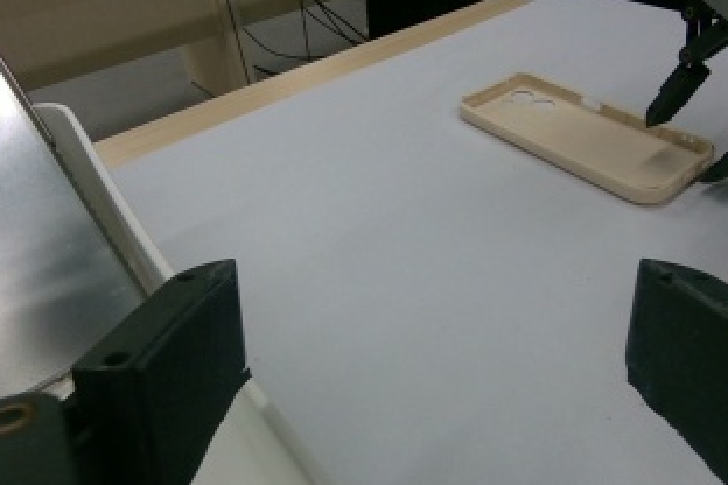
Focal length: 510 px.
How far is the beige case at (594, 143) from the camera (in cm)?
36.6
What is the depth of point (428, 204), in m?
0.315
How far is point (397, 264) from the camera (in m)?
0.276
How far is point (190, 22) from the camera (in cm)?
154.4
